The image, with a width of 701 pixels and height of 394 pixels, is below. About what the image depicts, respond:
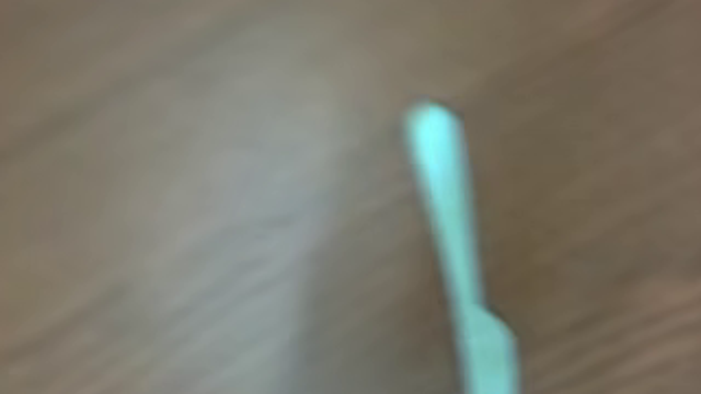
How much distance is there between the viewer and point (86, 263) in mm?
333

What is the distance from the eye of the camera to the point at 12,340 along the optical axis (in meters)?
0.333

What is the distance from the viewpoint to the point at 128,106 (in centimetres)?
33.3

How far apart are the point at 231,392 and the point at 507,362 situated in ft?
0.422

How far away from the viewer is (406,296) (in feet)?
1.089

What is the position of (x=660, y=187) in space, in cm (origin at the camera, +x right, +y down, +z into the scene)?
(13.8, -0.4, 33.2)

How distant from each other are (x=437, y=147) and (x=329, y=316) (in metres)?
0.092

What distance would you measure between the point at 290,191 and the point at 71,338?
12.8 cm

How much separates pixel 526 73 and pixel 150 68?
0.176 meters

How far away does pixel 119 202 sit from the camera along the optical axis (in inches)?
13.11

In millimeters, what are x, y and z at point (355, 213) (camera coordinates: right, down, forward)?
(2, 8, 333)

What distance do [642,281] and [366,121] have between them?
14.3cm

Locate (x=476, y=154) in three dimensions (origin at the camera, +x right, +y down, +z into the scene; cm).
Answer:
(5.7, -1.9, 33.2)

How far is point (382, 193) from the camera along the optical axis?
1.091 ft

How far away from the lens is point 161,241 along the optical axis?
13.10 inches

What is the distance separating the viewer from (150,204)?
333mm

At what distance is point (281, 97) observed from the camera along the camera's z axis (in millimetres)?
333

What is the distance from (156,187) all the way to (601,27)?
0.713 feet
